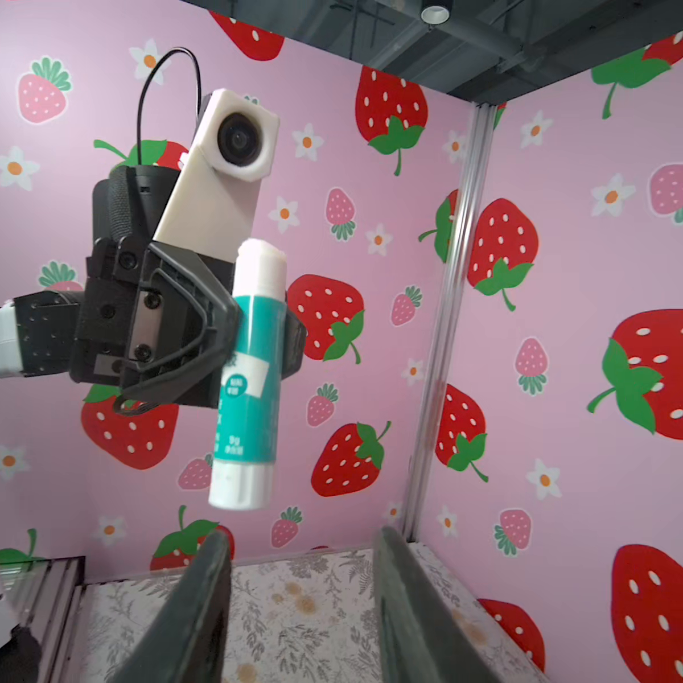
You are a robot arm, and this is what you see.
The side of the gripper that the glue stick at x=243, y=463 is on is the left.
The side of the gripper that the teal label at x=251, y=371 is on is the left.
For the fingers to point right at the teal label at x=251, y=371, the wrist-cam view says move up.
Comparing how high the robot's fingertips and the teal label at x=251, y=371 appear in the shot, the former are lower.
